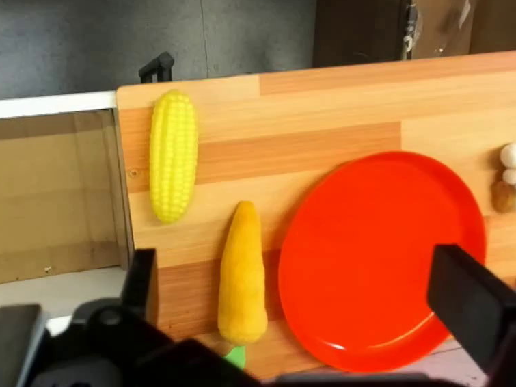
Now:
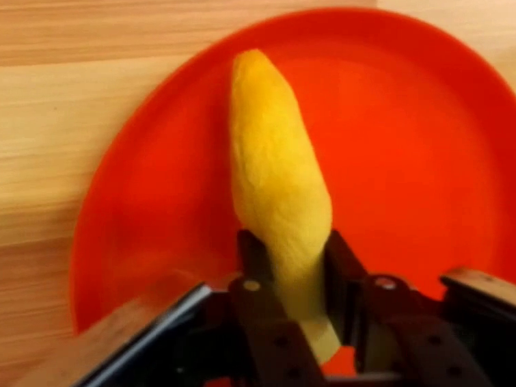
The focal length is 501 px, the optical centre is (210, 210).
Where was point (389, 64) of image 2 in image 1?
[407, 169]
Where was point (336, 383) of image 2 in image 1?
on the gripper
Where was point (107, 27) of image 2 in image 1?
[287, 160]
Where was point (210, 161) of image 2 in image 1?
[328, 215]
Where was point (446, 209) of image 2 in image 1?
[436, 233]
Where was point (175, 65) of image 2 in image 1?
[314, 174]
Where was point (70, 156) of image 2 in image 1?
[269, 215]
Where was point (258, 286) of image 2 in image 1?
on the gripper
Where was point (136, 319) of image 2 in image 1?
on the gripper
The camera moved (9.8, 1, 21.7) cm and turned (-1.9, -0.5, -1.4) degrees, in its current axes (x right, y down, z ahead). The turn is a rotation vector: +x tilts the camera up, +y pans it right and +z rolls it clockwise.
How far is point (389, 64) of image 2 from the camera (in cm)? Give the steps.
Same point in image 1: (407, 169)
Lens distortion: small
Without the rotation = (407, 169) rotated by (1.9, 0.5, 1.4) degrees = (414, 157)
Disparity in y = 157 − 64 = 93 px
Pixels from centre = 157 − 210 = -53 px
Depth = (focal length × move down − pixels from centre × move ahead) ÷ disparity = (501 × 1 − (-53) × 21.7) ÷ 93 = (501 − (-1150.1)) ÷ 93 = 1651.1 ÷ 93 = 17.8 cm
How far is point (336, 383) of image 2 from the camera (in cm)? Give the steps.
Same point in image 1: it moves with the camera, so can't triangulate
Estimated depth ≈ 9.4 cm
